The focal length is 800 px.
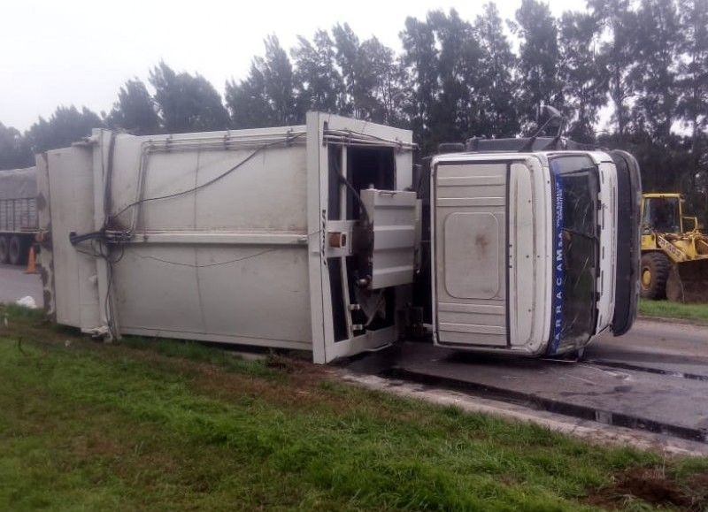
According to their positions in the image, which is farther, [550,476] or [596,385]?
[596,385]

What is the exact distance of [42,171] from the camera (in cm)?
943

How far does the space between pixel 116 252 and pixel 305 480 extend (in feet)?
16.7

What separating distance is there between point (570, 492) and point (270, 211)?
172 inches

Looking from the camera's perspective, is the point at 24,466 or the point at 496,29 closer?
the point at 24,466

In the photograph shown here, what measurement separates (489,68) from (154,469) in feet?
93.6

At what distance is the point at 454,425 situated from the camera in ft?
18.5

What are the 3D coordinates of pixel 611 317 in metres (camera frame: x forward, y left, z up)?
(8.34, -2.67, -0.63)

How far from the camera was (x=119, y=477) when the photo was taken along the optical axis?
15.7 feet

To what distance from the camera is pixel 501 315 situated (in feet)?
24.2

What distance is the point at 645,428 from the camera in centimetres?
589

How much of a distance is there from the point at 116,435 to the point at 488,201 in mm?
3809

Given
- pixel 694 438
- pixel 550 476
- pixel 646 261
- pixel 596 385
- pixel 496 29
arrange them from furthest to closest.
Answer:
1. pixel 496 29
2. pixel 646 261
3. pixel 596 385
4. pixel 694 438
5. pixel 550 476

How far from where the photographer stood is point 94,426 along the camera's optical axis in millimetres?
5738

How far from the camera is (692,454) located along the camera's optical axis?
16.7ft

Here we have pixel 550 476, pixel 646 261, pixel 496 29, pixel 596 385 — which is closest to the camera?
pixel 550 476

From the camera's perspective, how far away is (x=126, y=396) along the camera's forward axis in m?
6.47

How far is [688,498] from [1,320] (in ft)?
30.3

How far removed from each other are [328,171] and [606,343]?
3981mm

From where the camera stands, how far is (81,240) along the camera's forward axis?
892cm

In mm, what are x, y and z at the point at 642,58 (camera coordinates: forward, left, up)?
(35750, -12847, 8801)

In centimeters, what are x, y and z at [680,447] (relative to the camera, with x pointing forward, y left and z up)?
(536, -218, -128)

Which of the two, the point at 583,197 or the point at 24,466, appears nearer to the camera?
the point at 24,466
